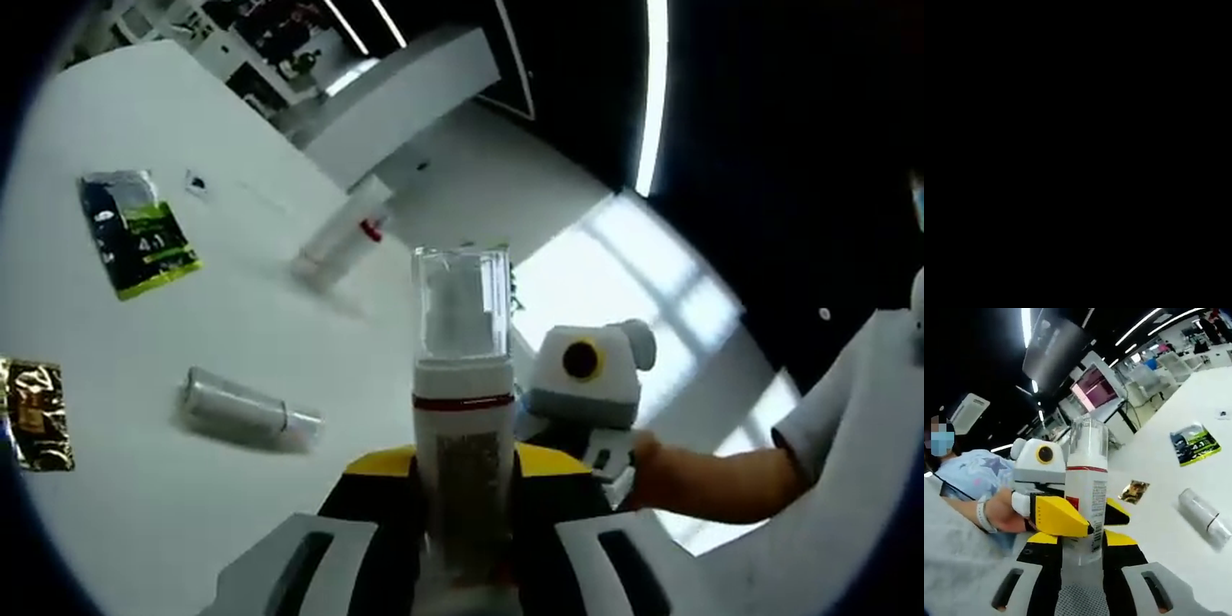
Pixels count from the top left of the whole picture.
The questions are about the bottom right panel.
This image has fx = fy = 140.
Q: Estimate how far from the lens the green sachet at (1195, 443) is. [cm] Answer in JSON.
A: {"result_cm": 23.8}
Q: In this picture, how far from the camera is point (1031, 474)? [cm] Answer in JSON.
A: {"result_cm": 17.1}
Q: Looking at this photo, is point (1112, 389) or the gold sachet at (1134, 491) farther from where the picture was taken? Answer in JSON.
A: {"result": "point (1112, 389)"}
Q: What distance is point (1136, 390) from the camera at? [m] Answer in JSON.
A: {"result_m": 2.627}
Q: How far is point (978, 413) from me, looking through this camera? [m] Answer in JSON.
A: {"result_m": 2.206}
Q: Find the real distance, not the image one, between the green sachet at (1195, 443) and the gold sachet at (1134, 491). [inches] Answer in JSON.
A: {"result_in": 8.0}
